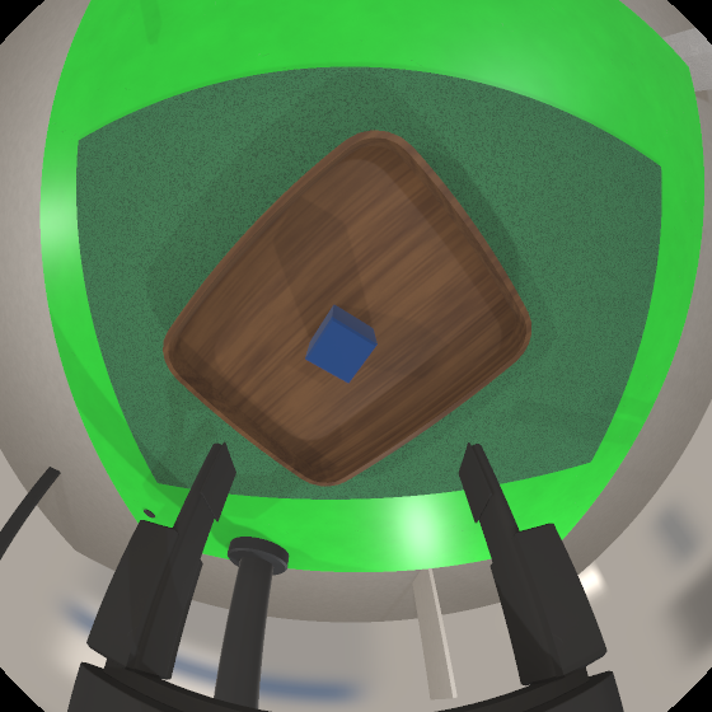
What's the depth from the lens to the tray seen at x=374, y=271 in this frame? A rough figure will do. Approximately 8 inches.
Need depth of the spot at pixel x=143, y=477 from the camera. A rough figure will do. Approximately 11 inches.
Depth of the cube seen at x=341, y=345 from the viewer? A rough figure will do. Approximately 7 inches.
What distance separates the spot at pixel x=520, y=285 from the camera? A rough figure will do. Approximately 8 inches.
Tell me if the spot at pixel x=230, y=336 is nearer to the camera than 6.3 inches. No.
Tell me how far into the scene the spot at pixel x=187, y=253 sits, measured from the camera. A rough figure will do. Approximately 7 inches.
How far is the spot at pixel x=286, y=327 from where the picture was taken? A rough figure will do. Approximately 8 inches.
